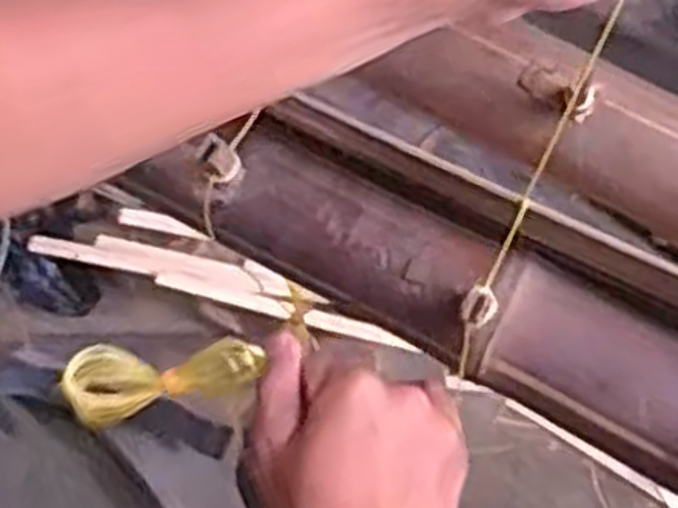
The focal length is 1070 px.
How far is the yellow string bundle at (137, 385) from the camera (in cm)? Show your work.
Edges: (66, 401), (261, 346)
Real span ≈ 9.9 cm
Span in pixels = √((261 - 66)² + (401 - 346)²) = 203 px
Depth = focal length × real span / span in pixels = 1070 × 9.9 / 203 = 52.2 cm
